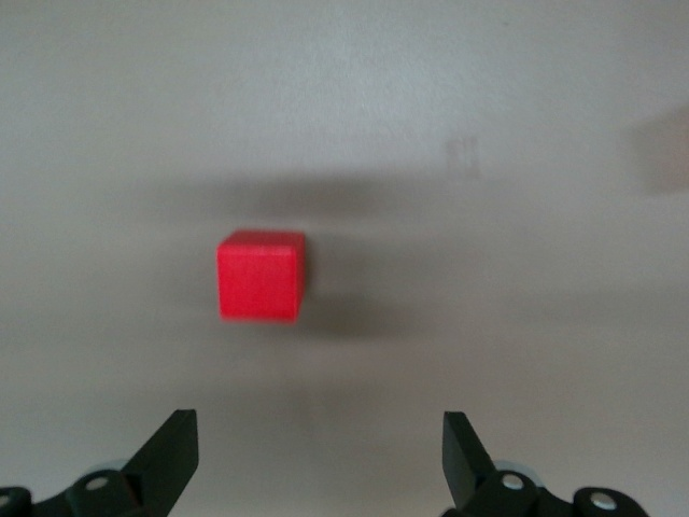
- sideways move to the red block: 4.3 cm left
- the red block forward offset from fingertips along the approach axis: 9.3 cm
